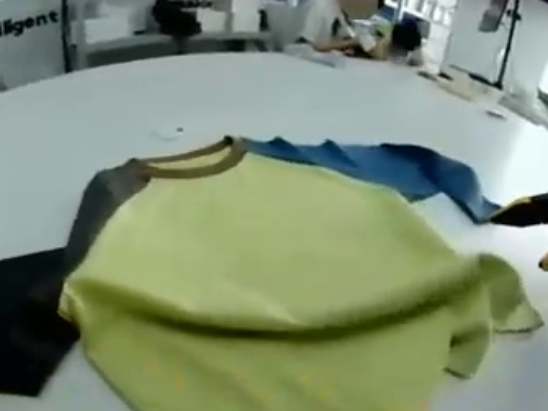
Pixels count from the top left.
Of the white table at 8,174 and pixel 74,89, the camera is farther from pixel 74,89.
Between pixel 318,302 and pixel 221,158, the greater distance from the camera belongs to pixel 221,158.
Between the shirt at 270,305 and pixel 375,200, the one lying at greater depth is pixel 375,200.
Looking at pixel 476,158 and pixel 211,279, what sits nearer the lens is pixel 211,279.
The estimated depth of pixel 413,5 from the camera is 330.4 centimetres.
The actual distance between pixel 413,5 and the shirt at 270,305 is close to 424.7 centimetres.
